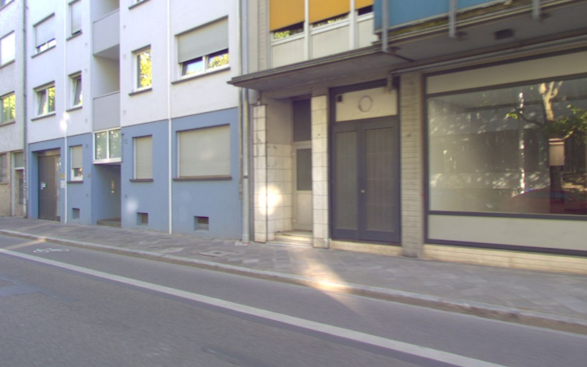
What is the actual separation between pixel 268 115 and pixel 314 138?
48.6 inches

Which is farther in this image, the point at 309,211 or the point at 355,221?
the point at 309,211

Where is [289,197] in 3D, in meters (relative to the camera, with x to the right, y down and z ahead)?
(-0.08, 0.33, 12.12)

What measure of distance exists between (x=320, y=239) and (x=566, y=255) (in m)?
4.71

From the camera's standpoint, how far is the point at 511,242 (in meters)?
7.92

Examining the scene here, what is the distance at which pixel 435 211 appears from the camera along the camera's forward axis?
8.86 metres

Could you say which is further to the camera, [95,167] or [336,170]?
[95,167]

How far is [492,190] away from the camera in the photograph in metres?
11.4

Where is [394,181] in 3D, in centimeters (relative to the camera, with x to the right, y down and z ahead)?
(198, -4, 944)

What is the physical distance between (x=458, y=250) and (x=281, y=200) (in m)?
4.72

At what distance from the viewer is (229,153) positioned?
1261 centimetres

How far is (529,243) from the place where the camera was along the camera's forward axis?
25.4ft

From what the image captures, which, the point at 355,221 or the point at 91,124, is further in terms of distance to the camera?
the point at 91,124

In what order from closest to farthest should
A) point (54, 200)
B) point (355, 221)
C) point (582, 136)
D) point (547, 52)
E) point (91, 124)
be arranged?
point (547, 52)
point (355, 221)
point (91, 124)
point (582, 136)
point (54, 200)

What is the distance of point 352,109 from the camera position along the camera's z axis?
10044mm

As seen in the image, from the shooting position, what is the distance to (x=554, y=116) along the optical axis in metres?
14.5

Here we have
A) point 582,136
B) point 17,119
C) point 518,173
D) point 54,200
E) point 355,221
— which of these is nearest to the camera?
point 355,221

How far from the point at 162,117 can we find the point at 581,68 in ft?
36.1

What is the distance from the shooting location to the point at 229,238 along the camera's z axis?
40.8 feet

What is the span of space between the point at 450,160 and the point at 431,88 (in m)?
1.58

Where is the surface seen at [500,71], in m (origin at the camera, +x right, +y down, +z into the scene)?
(3.46, -1.81, 8.03)

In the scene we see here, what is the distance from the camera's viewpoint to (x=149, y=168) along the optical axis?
599 inches

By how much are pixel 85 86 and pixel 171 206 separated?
7052 millimetres
